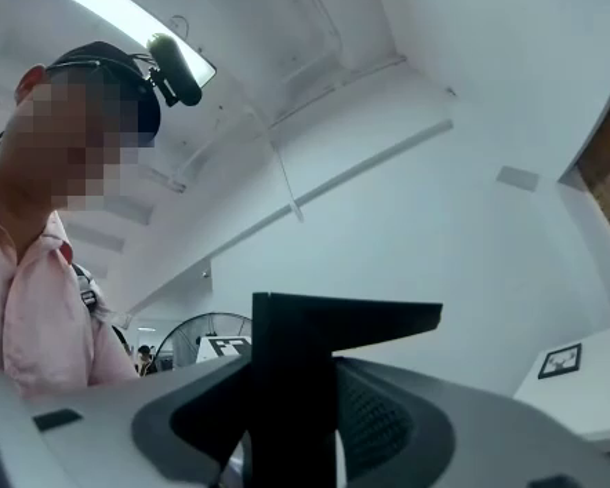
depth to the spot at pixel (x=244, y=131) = 2.03 m
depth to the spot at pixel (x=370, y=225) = 1.24 m
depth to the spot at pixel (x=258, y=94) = 1.74 m
